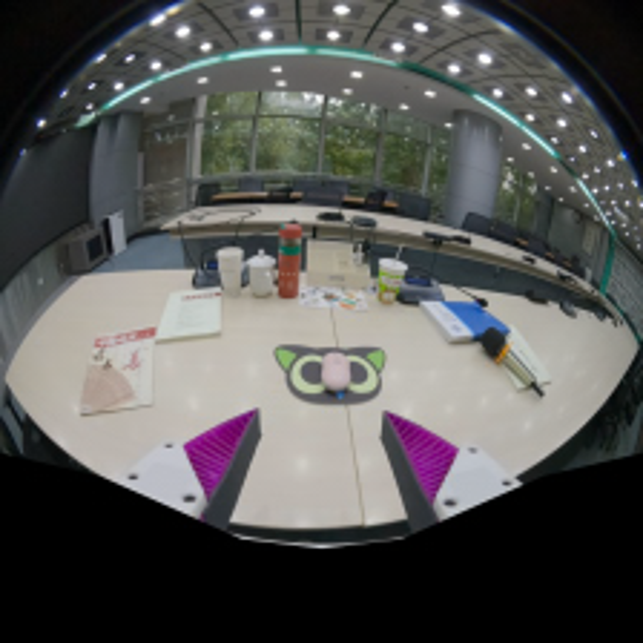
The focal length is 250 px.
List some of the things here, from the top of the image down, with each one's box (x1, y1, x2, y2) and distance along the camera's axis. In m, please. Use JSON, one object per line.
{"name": "red thermos bottle", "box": [278, 224, 301, 299], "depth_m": 0.663}
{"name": "white lidded mug", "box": [218, 247, 244, 296], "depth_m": 0.675}
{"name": "white paper cup", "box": [218, 247, 244, 270], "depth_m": 0.667}
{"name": "white lidded mug", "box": [247, 250, 276, 296], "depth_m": 0.699}
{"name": "green white drink cup", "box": [379, 258, 408, 304], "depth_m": 0.718}
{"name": "white paper cup", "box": [218, 270, 241, 296], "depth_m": 0.716}
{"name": "white paper notebook", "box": [155, 287, 221, 342], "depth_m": 0.628}
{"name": "colorful sticker sheet", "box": [299, 287, 367, 313], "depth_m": 0.787}
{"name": "blue white book", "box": [419, 301, 508, 342], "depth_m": 0.705}
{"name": "black yellow microphone", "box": [479, 327, 545, 396], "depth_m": 0.581}
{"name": "cat-shaped mouse pad", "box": [276, 344, 385, 405], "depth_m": 0.533}
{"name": "pink computer mouse", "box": [322, 353, 350, 390], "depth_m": 0.492}

